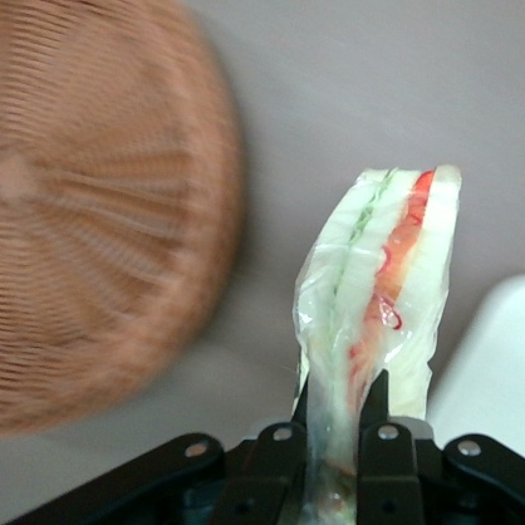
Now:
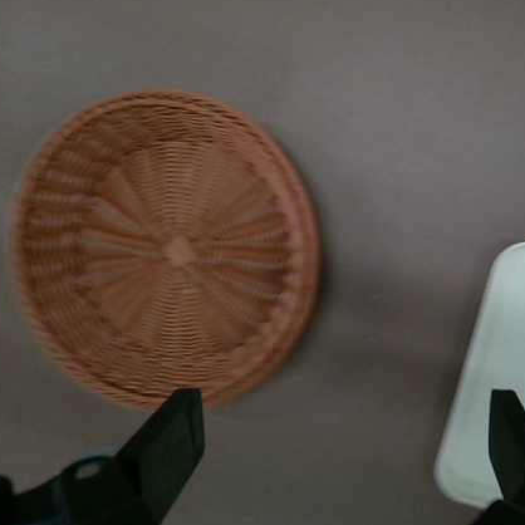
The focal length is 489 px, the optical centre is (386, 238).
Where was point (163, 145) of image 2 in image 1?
[18, 0]
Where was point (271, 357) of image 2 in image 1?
[123, 377]
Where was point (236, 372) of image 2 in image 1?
[63, 387]
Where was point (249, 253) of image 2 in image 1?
[127, 204]
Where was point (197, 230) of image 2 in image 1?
[51, 150]
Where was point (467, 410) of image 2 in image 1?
hidden
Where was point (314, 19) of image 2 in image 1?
out of view
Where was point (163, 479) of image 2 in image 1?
on the gripper
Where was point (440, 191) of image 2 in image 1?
hidden
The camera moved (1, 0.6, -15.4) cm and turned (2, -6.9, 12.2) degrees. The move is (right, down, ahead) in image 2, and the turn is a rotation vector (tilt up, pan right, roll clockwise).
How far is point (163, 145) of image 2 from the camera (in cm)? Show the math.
Same point in image 1: (18, 0)
Lens distortion: small
Corrected for the turn = (18, 0) rotated by (-2, 6.9, -12.2) degrees = (72, 108)
Disparity in x = 72 - 163 = -91 px
Pixels from centre = 72 - 386 = -314 px
Depth = (focal length * move right - pixels from centre * move ahead) / disparity = (489 * 1 - (-314) * (-15.4)) / (-91) = (489 - 4835.6) / (-91) = -4346.6 / (-91) = 47.8 cm
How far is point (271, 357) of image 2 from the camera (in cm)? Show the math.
Same point in image 1: (123, 377)
Lens distortion: small
Corrected for the turn = (123, 377) rotated by (-2, 6.9, -12.2) degrees = (226, 432)
Disparity in y = 432 - 357 = 75 px
Pixels from centre = 432 - 238 = 194 px
Depth = (focal length * move down - pixels from centre * move ahead) / disparity = (489 * 0.6 - 194 * (-15.4)) / 75 = (293.4 - (-2987.6)) / 75 = 3281 / 75 = 43.7 cm
